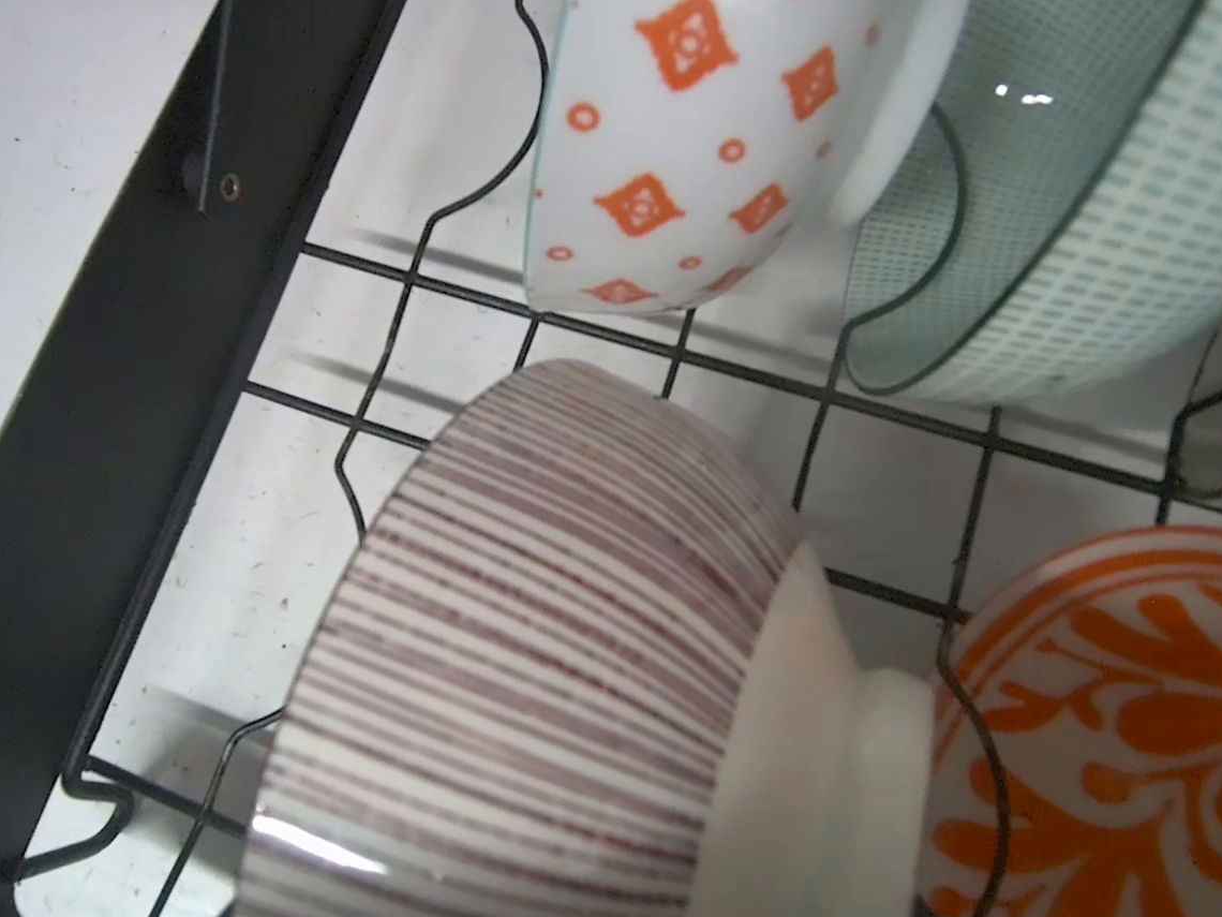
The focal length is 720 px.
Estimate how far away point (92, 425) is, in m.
0.14
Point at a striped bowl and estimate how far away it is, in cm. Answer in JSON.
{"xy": [571, 901], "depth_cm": 6.7}
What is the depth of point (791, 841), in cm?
7.4
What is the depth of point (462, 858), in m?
0.07
